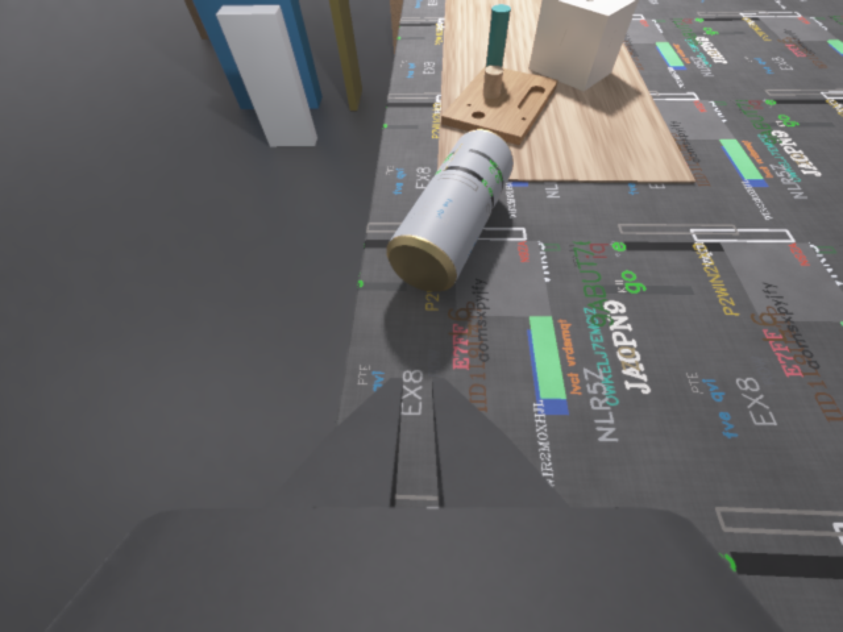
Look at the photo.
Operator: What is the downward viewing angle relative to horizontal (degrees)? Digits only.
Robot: 58
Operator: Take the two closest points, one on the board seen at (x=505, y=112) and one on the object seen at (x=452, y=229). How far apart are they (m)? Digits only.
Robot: 0.07
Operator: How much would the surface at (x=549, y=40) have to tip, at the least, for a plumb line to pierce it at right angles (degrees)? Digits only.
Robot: 90
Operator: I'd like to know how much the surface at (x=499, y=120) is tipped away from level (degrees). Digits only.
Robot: 0
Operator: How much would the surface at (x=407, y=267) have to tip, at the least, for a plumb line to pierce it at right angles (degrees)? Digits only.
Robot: 90
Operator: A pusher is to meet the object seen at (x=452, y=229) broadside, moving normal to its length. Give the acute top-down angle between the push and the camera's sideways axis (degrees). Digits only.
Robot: 27
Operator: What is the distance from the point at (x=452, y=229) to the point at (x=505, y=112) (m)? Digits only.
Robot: 0.22
